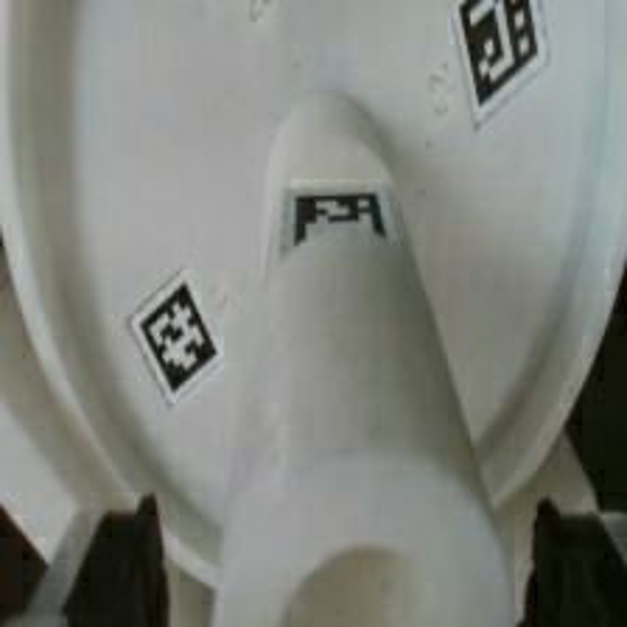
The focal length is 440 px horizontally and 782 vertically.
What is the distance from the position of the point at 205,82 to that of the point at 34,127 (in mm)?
49

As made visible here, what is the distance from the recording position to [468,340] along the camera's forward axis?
0.169 meters

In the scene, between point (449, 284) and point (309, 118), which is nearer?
point (309, 118)

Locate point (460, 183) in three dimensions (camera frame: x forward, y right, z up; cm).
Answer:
(15.2, 4.9, 2.4)

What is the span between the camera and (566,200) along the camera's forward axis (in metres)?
0.155

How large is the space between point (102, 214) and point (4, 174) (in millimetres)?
28

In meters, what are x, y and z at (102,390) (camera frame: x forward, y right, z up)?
(0.163, -0.079, -0.017)

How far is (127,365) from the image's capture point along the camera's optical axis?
0.164m

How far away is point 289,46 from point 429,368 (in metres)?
0.089

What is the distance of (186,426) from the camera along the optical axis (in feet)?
0.567

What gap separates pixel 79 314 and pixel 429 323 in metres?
0.128

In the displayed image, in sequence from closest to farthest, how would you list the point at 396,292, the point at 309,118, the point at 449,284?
the point at 396,292
the point at 309,118
the point at 449,284

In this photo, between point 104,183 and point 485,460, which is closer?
point 104,183

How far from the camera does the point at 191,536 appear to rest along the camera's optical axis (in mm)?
177

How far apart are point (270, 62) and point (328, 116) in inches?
0.87

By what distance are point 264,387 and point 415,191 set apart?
97 millimetres

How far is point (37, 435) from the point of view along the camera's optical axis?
14.7 cm

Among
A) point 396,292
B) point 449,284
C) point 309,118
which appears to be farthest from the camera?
point 449,284

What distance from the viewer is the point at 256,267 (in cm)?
15.6

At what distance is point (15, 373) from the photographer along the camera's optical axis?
0.474ft

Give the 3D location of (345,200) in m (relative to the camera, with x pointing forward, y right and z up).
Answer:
(0.107, 0.007, 0.015)

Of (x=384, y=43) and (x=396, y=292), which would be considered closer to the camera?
(x=396, y=292)

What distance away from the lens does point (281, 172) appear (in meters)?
0.129
